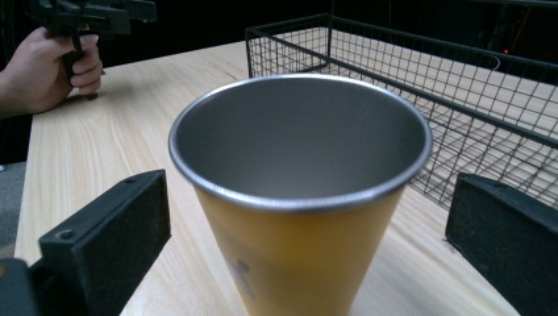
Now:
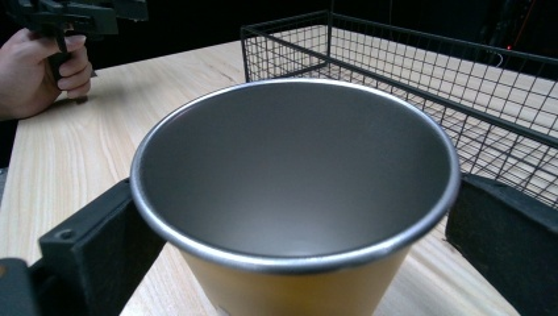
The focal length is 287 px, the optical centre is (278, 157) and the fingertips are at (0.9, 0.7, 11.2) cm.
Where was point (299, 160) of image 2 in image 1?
[302, 144]
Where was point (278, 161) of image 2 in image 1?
[284, 144]
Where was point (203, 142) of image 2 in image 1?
[220, 125]
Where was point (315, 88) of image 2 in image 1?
[315, 83]
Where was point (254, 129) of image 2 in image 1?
[263, 116]
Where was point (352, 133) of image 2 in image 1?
[347, 121]
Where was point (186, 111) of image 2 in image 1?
[206, 100]
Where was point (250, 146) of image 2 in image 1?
[260, 131]
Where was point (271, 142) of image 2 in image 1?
[278, 128]
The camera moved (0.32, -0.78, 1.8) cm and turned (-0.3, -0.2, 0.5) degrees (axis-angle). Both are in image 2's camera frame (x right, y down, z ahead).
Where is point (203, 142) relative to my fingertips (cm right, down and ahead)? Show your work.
Match in image 1: (220, 125)
Lens distortion: small
Without the rotation = (220, 125) rotated by (0.3, 0.2, -0.5) degrees = (221, 124)
Disparity in x = 221 - 203 = 18 px
Pixels from centre = 221 - 278 = -57 px
Depth = (focal length * move right - pixels from centre * move ahead) / disparity = (287 * 0.32 - (-57) * 1.8) / 18 = (91.84 - (-102.6)) / 18 = 194.44 / 18 = 10.8 cm
Right of the camera = (x - centre x) * depth / focal length = (203 - 278) * 10.8 / 287 = -2.8 cm
Down from the camera = (y - centre y) * depth / focal length = (142 - 157) * 10.8 / 287 = -0.6 cm
From the fingertips = (right, down, depth) - fingertips = (-2.8, -0.6, 10.8) - (0.9, 0.7, 11.2) = (-3.7, -1.3, -0.4) cm
Would closing now pinch that exact spot? maybe
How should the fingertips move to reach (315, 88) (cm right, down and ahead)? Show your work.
Match in image 1: (315, 83)
Lens distortion: small
Without the rotation = (315, 83) rotated by (0.3, 0.2, -0.5) degrees = (315, 81)
Disparity in y = 81 - 88 = -7 px, too small to triangulate
Depth by eye: about 11.4 cm
Right of the camera = (x - centre x) * depth / focal length = (315 - 278) * 11.4 / 287 = 1.5 cm
Down from the camera = (y - centre y) * depth / focal length = (88 - 157) * 11.4 / 287 = -2.7 cm
From the fingertips = (right, down, depth) - fingertips = (1.5, -2.7, 11.4) - (0.9, 0.7, 11.2) = (0.6, -3.4, 0.2) cm
Would closing now pinch that exact spot? no
